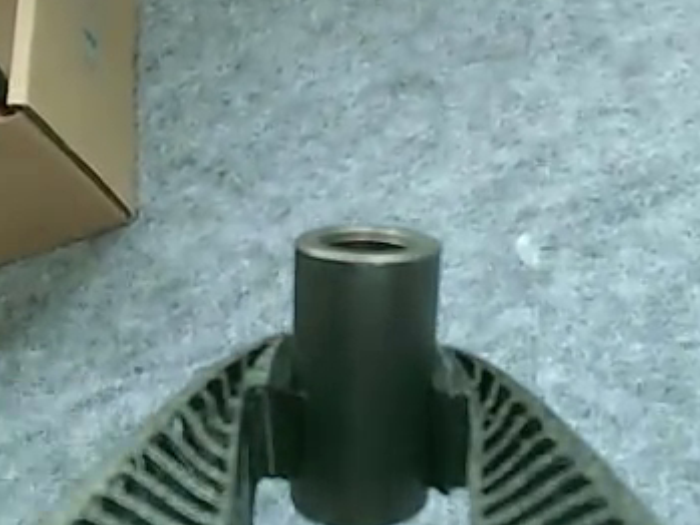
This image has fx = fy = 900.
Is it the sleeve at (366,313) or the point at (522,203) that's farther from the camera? point at (522,203)
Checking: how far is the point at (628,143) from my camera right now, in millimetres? 207
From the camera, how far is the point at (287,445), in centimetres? 11.5
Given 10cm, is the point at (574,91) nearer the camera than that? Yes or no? No.
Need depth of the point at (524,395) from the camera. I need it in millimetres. 110
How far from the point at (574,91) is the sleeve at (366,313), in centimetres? 13.2
